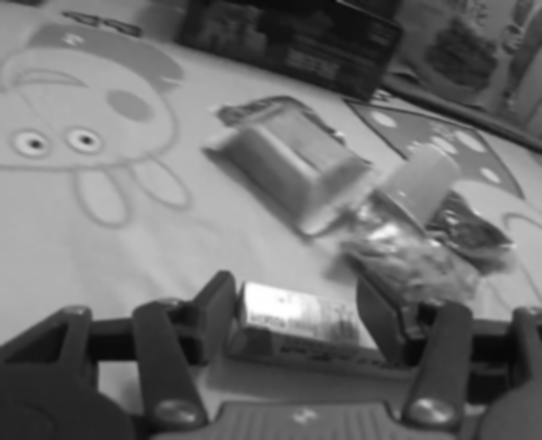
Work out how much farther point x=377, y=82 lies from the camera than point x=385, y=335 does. by 0.285 meters
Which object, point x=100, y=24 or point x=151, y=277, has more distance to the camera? Point x=100, y=24 lies farther out.
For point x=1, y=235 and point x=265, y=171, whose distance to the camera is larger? The more distant is point x=265, y=171.
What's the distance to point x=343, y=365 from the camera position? The camera is 0.157 meters from point x=343, y=365.
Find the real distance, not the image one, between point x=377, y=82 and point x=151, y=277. Approximately 0.321 meters.
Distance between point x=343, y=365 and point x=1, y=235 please Straight line: 0.146 meters.
